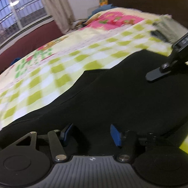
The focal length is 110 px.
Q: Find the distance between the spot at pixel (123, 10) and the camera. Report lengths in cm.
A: 69.8 cm
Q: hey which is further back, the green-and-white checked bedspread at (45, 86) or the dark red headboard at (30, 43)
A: the dark red headboard
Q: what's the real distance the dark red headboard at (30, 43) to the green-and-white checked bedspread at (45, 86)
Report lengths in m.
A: 1.829 m
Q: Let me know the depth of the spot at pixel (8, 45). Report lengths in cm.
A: 145.2 cm
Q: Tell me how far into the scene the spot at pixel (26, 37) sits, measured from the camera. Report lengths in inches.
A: 58.9 in
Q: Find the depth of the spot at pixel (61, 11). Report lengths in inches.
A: 58.6 in
